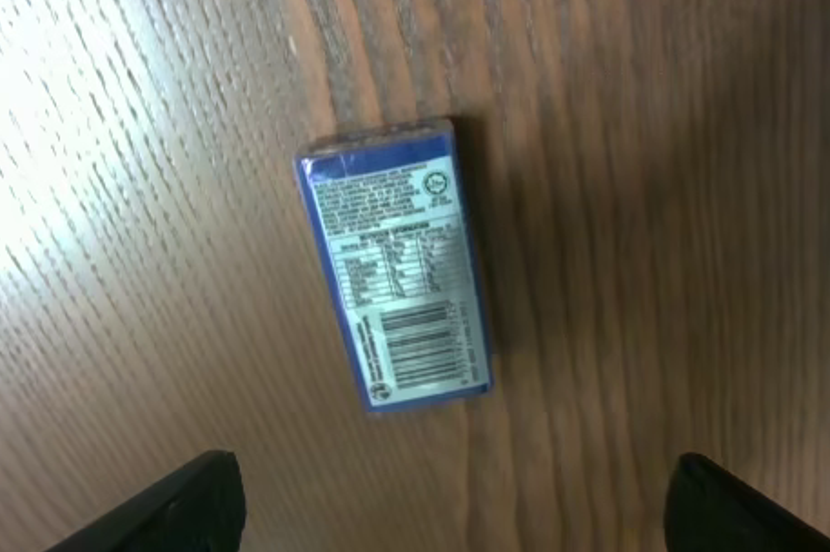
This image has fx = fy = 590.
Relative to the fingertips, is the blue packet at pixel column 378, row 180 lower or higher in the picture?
Higher.
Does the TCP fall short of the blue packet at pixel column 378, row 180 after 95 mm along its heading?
No.
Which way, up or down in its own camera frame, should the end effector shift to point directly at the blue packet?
up
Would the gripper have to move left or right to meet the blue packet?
left
